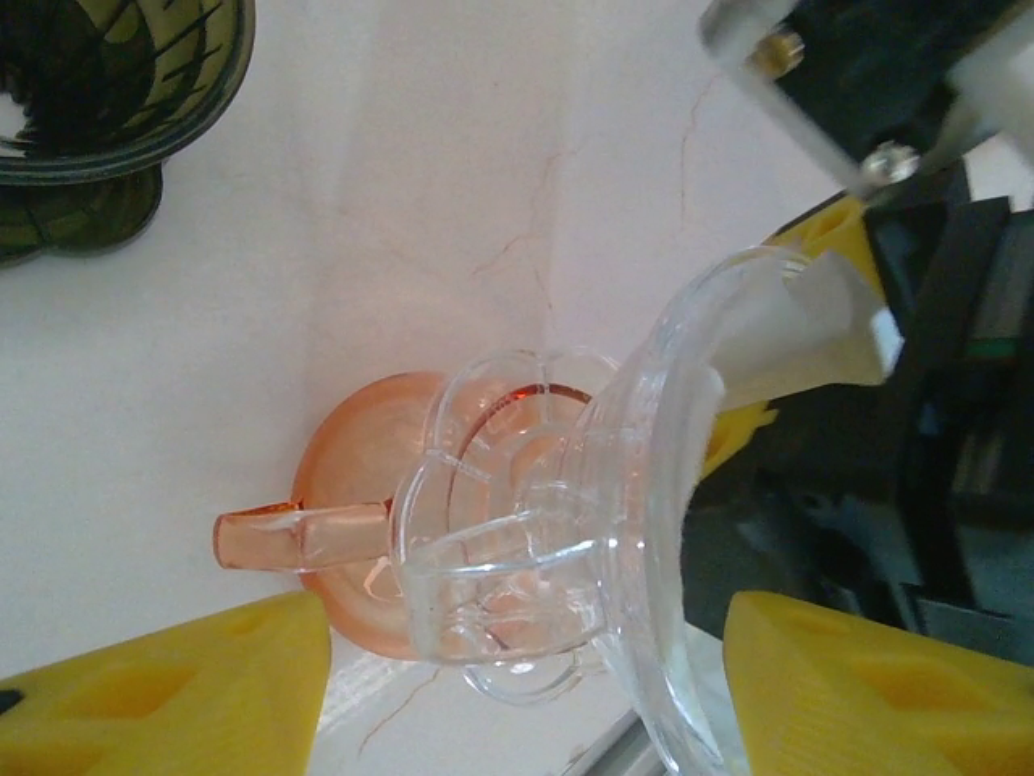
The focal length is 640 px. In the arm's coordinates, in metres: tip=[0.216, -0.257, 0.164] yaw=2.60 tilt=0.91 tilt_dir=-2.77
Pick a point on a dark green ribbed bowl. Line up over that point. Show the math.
Dark green ribbed bowl: pixel (113, 81)
Going straight down, the gripper lands at: (249, 576)
Gap right in the image: about -0.058 m
Gap up in the image: about 0.139 m
Image right, in the arm's axes = (cos(yaw), sin(yaw)) = (cos(2.60), sin(2.60)) = (-0.857, 0.516)
Image up, in the arm's axes = (-sin(yaw), cos(yaw)) = (-0.516, -0.857)
Move = gap right * image right + gap up * image up = -0.058 * (-0.857, 0.516) + 0.139 * (-0.516, -0.857) = (-0.022, -0.149) m
Target = tip + move = (0.216, -0.257) + (-0.022, -0.149) = (0.194, -0.406) m
Distance to move = sqrt((-0.022)^2 + (-0.149)^2) = 0.151 m
Already lined up (within 0.02 m)? 0.151 >= 0.02, so no
